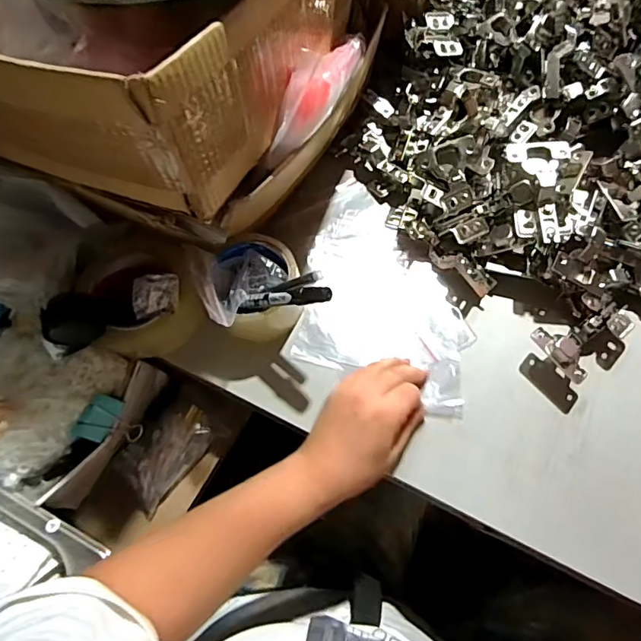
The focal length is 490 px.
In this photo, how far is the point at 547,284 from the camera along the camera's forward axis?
1.527 feet

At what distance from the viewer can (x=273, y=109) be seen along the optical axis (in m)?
0.411

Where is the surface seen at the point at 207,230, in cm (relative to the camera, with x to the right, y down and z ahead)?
(-9.3, -8.0, 44.3)

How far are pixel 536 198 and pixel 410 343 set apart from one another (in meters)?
0.186

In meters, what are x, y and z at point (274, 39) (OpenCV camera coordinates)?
(-0.032, -0.216, 0.377)

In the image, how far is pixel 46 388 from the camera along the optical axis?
493 millimetres

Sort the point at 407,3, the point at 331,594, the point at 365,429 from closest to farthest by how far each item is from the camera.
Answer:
the point at 365,429 → the point at 331,594 → the point at 407,3

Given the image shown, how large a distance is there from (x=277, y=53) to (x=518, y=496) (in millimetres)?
422

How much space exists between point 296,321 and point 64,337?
0.201 metres

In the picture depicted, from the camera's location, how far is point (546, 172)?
0.444 meters

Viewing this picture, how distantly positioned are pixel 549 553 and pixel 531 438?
9.5 centimetres

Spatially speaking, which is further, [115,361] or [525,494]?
[115,361]

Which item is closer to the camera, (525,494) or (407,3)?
(525,494)

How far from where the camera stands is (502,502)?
0.417 m

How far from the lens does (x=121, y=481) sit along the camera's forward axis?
535 mm

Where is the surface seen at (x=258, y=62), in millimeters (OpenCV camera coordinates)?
(-42, -193, 370)

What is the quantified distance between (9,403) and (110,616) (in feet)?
0.772

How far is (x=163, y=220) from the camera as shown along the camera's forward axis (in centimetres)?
42.7

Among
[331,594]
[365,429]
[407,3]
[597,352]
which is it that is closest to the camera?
[365,429]

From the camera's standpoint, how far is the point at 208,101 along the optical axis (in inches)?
13.37

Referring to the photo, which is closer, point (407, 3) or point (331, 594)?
point (331, 594)

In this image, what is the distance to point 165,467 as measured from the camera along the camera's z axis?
52.3 centimetres

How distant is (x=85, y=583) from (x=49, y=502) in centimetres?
14.5
